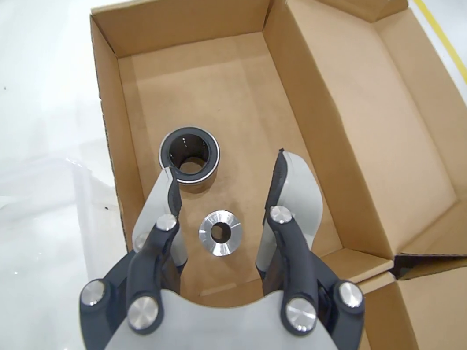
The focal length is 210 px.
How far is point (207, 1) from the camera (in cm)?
22.8
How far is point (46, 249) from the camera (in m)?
0.216
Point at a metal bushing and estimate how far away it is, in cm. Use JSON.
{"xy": [190, 150], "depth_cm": 20.8}
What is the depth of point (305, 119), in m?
0.244
